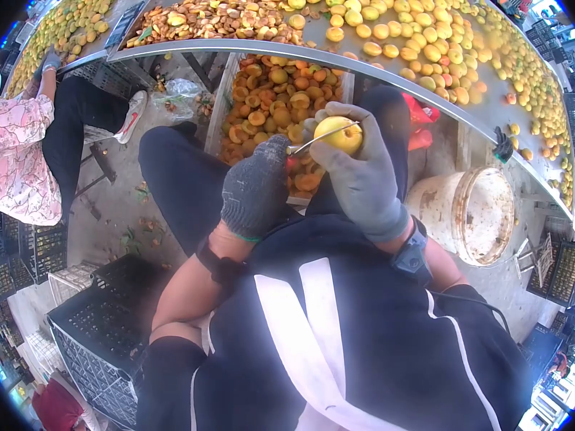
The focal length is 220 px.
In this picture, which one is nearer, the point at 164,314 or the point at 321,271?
the point at 321,271

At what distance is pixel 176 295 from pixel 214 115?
0.431 meters

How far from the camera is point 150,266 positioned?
0.747 m

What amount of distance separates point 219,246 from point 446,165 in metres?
1.062

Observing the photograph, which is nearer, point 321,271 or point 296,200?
point 321,271

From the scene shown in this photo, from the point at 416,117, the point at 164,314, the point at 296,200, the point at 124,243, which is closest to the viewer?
the point at 164,314

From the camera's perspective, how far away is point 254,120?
0.527m

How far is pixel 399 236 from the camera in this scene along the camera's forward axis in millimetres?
219

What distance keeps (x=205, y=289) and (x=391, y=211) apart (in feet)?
0.781

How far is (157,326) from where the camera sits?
248 mm

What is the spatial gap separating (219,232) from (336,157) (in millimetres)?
169

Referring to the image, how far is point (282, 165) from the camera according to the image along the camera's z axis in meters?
0.229

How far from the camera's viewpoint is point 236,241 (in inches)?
10.40

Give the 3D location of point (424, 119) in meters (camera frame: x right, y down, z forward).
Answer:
(0.492, -0.348, 0.632)

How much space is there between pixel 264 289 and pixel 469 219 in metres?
0.940

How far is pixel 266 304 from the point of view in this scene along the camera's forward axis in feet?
0.624

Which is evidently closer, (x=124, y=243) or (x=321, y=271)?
(x=321, y=271)

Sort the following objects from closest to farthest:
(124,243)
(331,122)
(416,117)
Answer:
(331,122), (416,117), (124,243)

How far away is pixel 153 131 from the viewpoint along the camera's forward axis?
1.148 ft

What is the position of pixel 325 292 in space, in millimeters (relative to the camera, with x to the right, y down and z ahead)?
(36, 74, 201)

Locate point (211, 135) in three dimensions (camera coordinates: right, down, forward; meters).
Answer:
(-0.193, -0.202, 0.509)

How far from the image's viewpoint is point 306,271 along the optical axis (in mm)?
228

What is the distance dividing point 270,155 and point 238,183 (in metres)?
0.050
